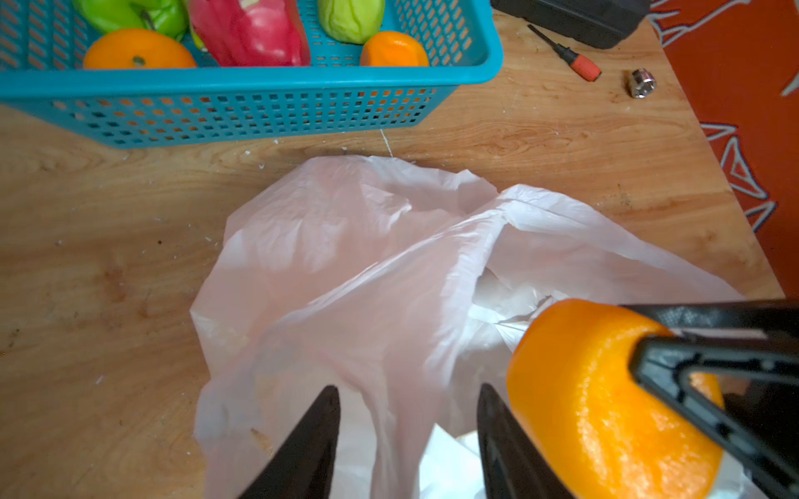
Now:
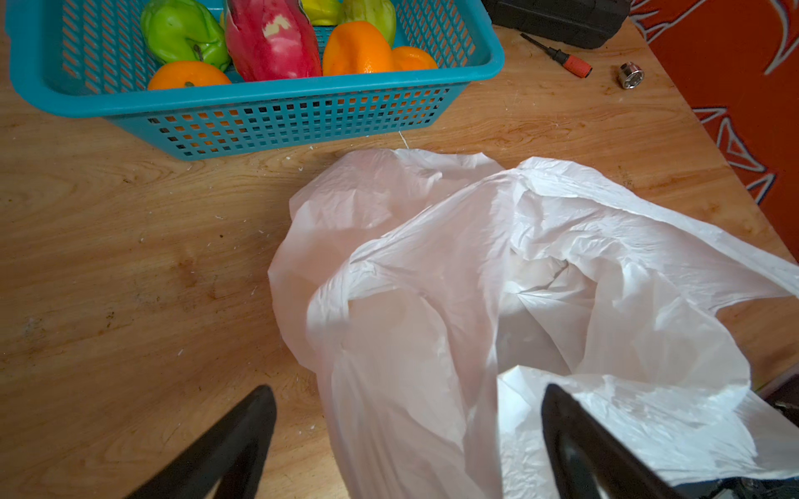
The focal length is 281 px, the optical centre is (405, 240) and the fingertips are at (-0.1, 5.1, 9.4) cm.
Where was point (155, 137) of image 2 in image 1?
[81, 122]
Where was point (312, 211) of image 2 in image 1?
[245, 244]
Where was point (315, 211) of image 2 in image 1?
[248, 245]
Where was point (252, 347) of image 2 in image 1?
[188, 375]
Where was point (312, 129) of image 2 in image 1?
[274, 123]
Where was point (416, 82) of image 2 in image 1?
[397, 82]
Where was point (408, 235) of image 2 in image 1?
[341, 304]
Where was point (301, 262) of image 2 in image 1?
[227, 307]
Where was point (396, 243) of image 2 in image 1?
[325, 314]
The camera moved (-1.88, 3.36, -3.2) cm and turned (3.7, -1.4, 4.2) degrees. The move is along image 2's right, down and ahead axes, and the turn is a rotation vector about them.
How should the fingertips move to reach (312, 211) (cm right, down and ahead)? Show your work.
Match in image 1: (245, 244)
Lens distortion: small
Corrected for the turn = (245, 244) rotated by (-3.7, 1.4, -4.2) degrees = (255, 273)
Disparity in y = 273 - 211 = 62 px
Pixels from centre = 273 - 240 = 33 px
Depth = (focal length * move down - pixels from centre * move ahead) / disparity = (281 * 3.36 - 33 * (-3.2)) / 62 = (944.16 - (-105.6)) / 62 = 1049.76 / 62 = 16.9 cm
Right of the camera = (x - centre x) * depth / focal length = (312 - 405) * 16.9 / 281 = -5.6 cm
Down from the camera = (y - centre y) * depth / focal length = (211 - 240) * 16.9 / 281 = -1.7 cm
From the fingertips = (right, down, depth) - fingertips = (-5.6, -1.7, 16.9) - (-0.1, 5.1, 9.4) = (-5.5, -6.8, 7.5) cm
Would the fingertips close on that exact spot? no
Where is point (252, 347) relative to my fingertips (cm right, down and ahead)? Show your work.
Match in image 1: (188, 375)
Lens distortion: small
Corrected for the turn = (188, 375) rotated by (-3.7, 1.4, -4.2) degrees = (203, 411)
Disparity in y = 411 - 347 = 64 px
Pixels from centre = 411 - 240 = 171 px
Depth = (focal length * move down - pixels from centre * move ahead) / disparity = (281 * 3.36 - 171 * (-3.2)) / 64 = (944.16 - (-547.2)) / 64 = 1491.36 / 64 = 23.3 cm
Right of the camera: about -12.7 cm
Down from the camera: about 8.3 cm
From the fingertips = (right, down, depth) - fingertips = (-12.7, 8.3, 23.3) - (-0.1, 5.1, 9.4) = (-12.6, 3.2, 13.9) cm
Would the fingertips close on that exact spot? no
